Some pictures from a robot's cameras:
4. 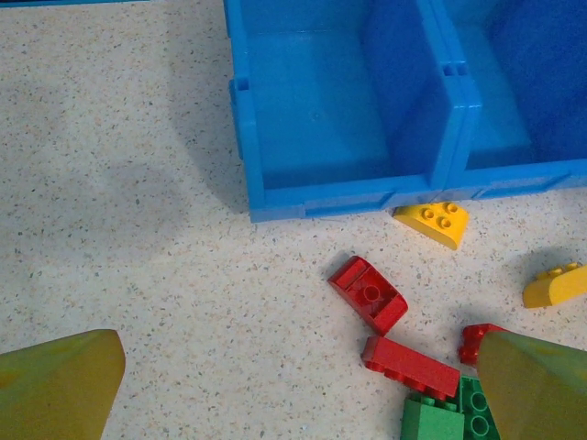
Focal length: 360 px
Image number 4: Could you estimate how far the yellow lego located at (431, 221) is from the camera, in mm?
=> ~309 millimetres
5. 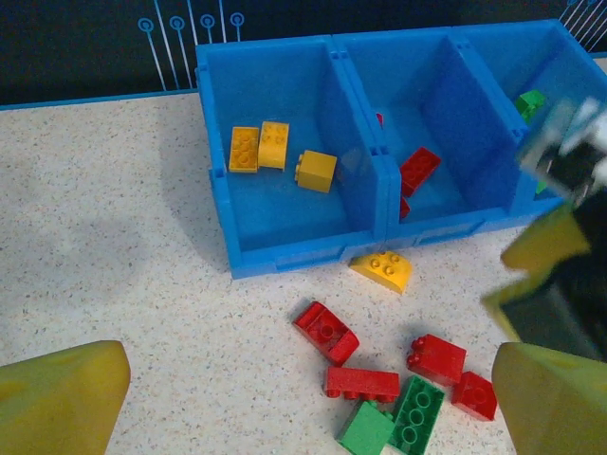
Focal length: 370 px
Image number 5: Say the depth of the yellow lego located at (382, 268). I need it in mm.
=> ~389 millimetres
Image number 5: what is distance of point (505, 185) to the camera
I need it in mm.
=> ~387 millimetres
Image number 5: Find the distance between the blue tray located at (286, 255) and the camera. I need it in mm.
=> ~346 millimetres
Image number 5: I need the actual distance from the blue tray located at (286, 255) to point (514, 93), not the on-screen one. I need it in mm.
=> ~434 millimetres
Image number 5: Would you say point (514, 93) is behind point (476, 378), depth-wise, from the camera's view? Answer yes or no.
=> Yes
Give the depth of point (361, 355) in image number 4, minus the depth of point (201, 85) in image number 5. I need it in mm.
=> -87 millimetres
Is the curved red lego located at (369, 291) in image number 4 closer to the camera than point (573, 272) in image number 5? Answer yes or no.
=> No
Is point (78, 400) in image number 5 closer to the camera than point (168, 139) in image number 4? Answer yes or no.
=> Yes
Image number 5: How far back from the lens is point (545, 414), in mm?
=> ~74 millimetres
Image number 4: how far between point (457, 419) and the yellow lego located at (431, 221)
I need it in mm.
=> ~152 millimetres
